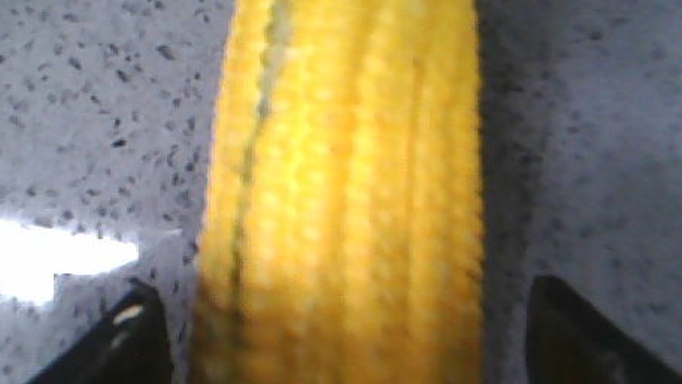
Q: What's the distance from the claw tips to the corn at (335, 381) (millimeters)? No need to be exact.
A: 12 mm
